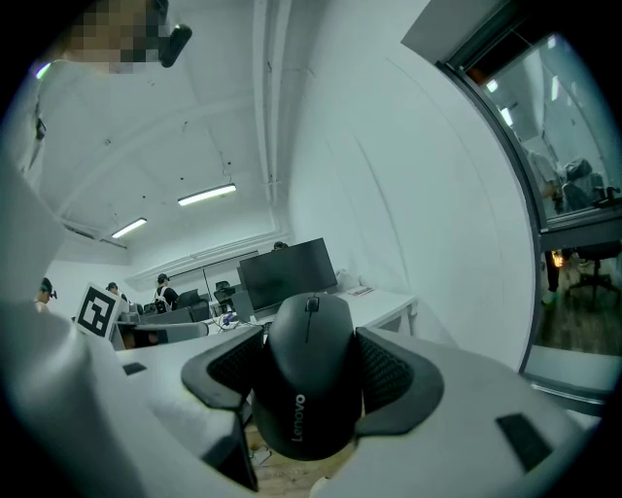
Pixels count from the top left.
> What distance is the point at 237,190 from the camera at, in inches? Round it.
Roughly 114 in
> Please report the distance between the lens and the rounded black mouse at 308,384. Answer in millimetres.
Roughly 69 mm
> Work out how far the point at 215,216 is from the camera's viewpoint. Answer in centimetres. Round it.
Roughly 300 cm
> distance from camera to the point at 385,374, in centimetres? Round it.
Roughly 6 cm
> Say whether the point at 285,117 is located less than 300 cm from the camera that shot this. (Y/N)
Y
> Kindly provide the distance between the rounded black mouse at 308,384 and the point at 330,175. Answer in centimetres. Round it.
Roughly 134 cm
